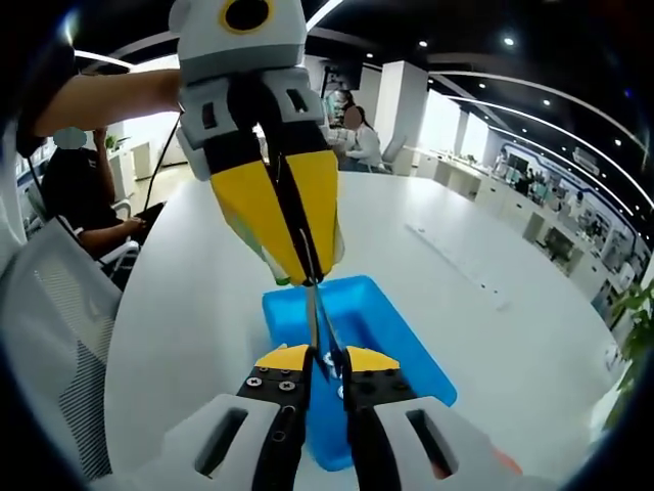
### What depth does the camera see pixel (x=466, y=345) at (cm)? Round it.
Its depth is about 23 cm.

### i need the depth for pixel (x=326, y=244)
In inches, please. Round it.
It's roughly 3 in from the lens.

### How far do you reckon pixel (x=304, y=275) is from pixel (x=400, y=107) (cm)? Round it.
Best guess: 437 cm.

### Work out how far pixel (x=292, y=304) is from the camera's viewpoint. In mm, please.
Looks like 214 mm.

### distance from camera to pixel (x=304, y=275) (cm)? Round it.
I'd say 7 cm.

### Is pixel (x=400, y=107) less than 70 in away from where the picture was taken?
no

